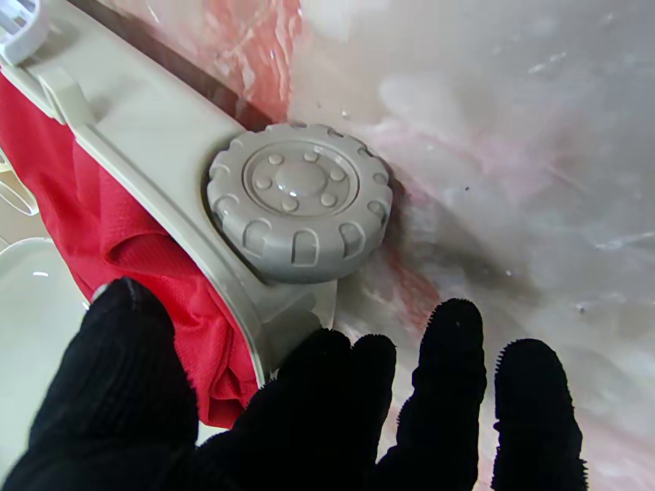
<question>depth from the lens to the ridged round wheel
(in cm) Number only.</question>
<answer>11.7</answer>
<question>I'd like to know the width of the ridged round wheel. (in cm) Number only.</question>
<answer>5.1</answer>
